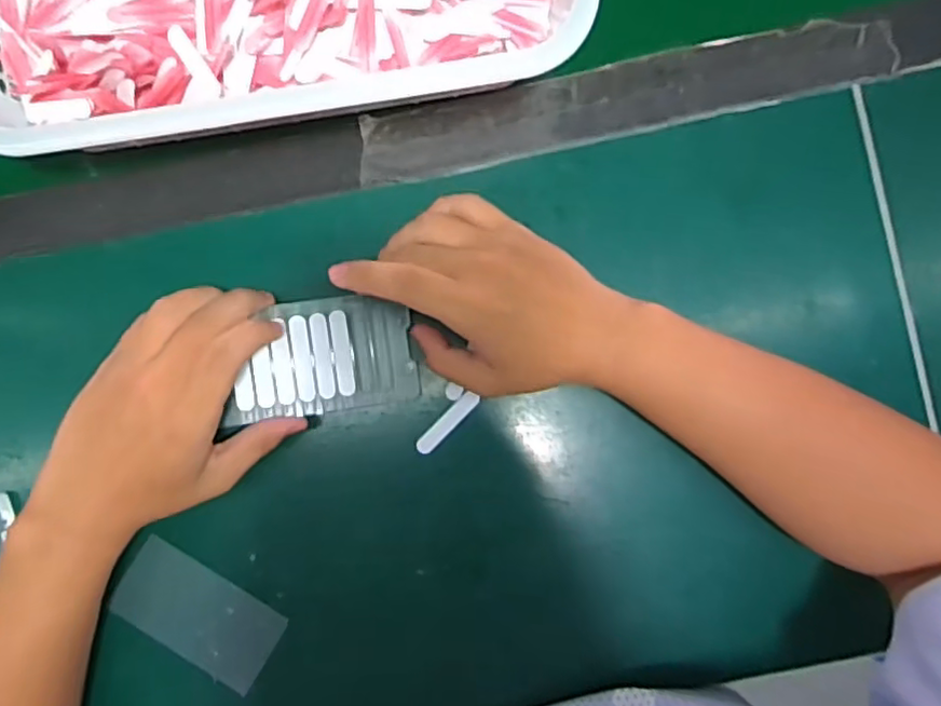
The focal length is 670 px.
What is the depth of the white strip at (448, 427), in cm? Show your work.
Endpoints: (475, 393), (419, 453)
Real size ≈ 5.1 cm
Size in pixels = sqrt((475 - 419)^2 + (453 - 393)^2) = 82 px
Distance = focal length * real size / size in pixels = 670 * 5.1 / 82 = 41.7 cm
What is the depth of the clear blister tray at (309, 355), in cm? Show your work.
Endpoints: (226, 406), (424, 374)
Real size ≈ 12.1 cm
Size in pixels = sqrt((424 - 226)^2 + (406 - 374)^2) = 201 px
Distance = focal length * real size / size in pixels = 670 * 12.1 / 201 = 40.3 cm
